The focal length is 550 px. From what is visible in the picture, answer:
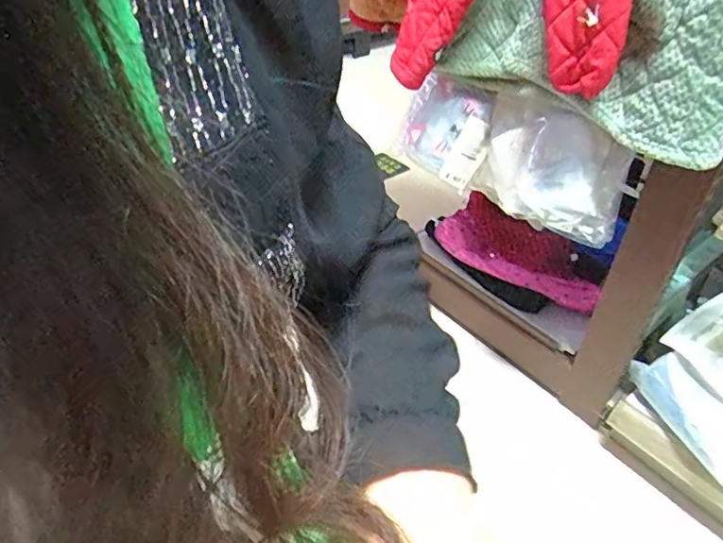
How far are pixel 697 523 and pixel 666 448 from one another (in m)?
0.139

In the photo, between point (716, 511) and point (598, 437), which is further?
point (598, 437)

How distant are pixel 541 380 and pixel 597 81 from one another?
62.8 centimetres

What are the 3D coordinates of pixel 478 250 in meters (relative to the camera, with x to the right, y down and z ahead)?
(0.243, -0.043, 1.119)

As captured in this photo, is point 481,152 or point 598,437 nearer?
point 481,152

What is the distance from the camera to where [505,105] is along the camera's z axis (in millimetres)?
823

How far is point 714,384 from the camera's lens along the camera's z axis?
2.694ft

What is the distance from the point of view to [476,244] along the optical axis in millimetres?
1135

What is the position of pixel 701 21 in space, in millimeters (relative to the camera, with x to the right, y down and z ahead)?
(327, -241, 516)

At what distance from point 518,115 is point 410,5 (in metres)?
0.219

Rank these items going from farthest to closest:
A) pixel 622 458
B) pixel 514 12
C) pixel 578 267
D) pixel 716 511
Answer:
pixel 578 267
pixel 622 458
pixel 716 511
pixel 514 12

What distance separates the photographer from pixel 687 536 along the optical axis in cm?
87.5

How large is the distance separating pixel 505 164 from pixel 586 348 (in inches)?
15.60

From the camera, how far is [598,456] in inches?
38.92

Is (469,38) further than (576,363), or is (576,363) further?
(576,363)

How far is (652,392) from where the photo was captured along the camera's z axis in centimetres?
87.3

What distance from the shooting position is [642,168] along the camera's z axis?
2.279 feet

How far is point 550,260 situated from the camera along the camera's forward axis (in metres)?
1.122

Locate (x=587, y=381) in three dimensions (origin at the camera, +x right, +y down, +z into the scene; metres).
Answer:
(0.410, 0.200, 0.980)

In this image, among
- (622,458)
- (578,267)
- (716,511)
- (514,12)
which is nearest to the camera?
(514,12)

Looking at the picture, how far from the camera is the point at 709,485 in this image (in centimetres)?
81.5

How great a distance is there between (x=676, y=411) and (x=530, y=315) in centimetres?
29.6

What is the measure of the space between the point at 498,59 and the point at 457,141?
143mm
